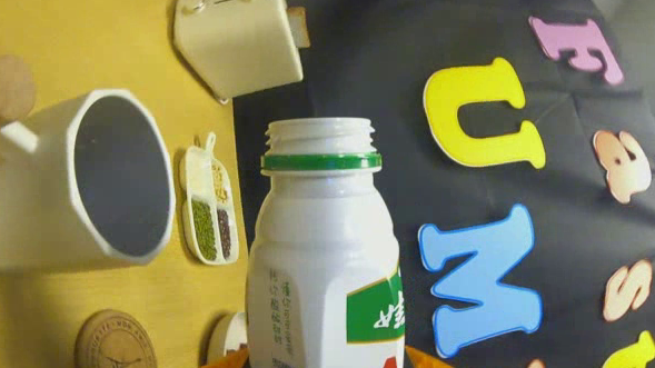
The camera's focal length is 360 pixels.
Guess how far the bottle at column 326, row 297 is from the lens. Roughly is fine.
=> 9 centimeters.
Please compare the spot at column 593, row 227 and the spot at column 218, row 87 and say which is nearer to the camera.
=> The spot at column 218, row 87.
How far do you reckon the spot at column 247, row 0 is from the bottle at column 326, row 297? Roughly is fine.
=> 48 centimeters.
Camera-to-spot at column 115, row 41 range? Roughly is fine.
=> 29 centimeters.
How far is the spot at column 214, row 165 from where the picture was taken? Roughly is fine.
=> 48 centimeters.
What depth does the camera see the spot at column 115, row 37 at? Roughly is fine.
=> 29 centimeters.
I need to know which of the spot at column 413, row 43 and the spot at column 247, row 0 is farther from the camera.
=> The spot at column 413, row 43.
